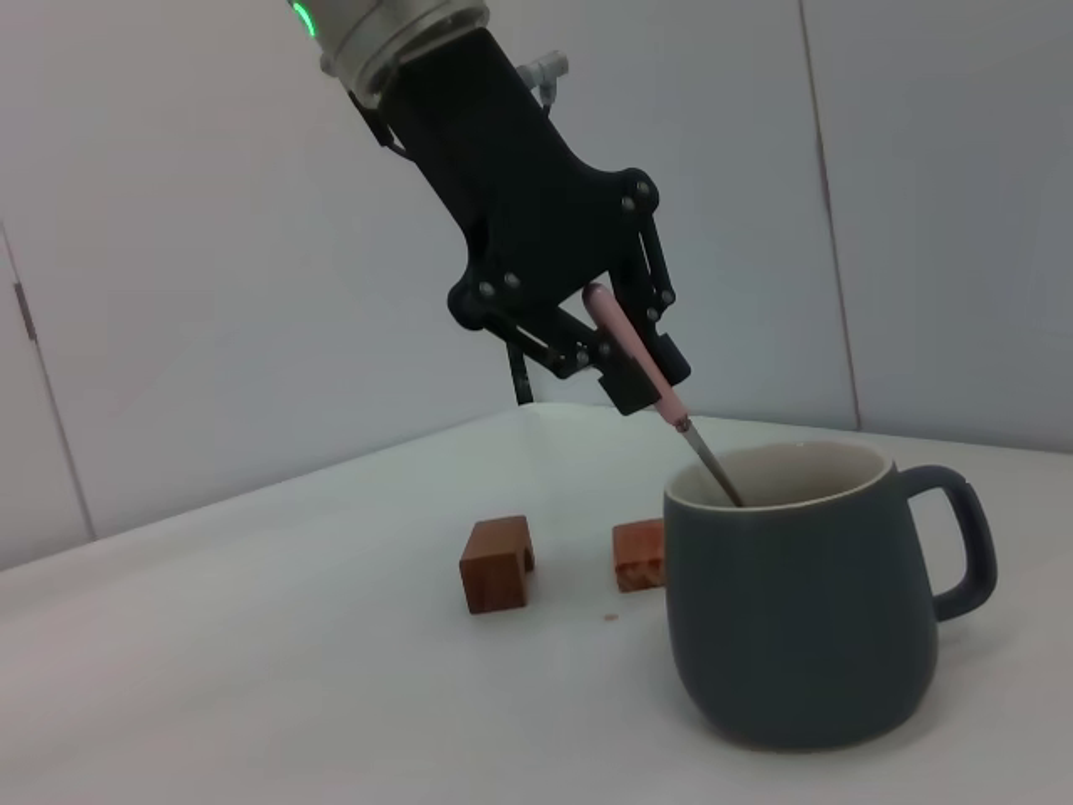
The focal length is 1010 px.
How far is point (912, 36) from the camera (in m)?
0.587
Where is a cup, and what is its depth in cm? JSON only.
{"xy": [803, 623], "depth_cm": 33.3}
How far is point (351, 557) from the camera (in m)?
0.645
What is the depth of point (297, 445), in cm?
90.3
